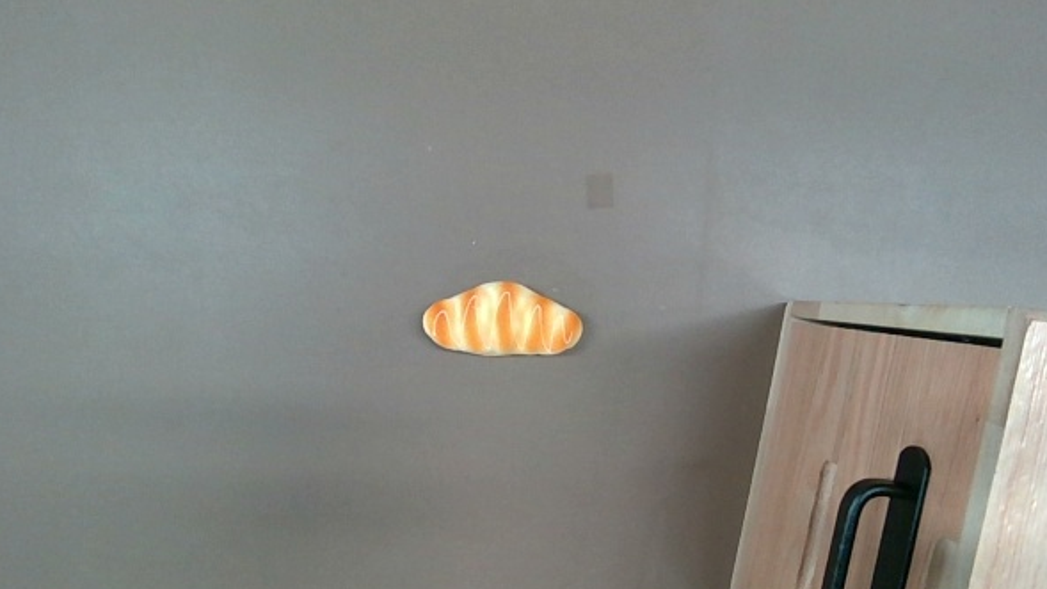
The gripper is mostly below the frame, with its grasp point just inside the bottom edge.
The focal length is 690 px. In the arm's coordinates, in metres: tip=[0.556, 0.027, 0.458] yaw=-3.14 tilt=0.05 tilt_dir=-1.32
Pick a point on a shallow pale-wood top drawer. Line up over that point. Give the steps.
Shallow pale-wood top drawer: at (857, 499)
Spot straight below the gripper: (549, 366)
Gap right in the image ≈ 0.166 m
Gap up in the image ≈ -0.040 m
Image right, in the arm's axes = (cos(yaw), sin(yaw)) = (cos(-3.14), sin(-3.14)) = (-1.000, -0.002)
Image up, in the arm's axes = (-sin(yaw), cos(yaw)) = (0.002, -1.000)
Move = gap right · image right + gap up · image up = 0.166 · (-1.000, -0.002) + (-0.040) · (0.002, -1.000) = (-0.166, 0.040) m
Goal = tip + move = (0.556, 0.027) + (-0.166, 0.040) = (0.390, 0.067) m
Distance to move = √((-0.166)² + 0.040²) = 0.171 m
Lined up before the move (within 0.02 m)? 0.171 ≥ 0.02, so no
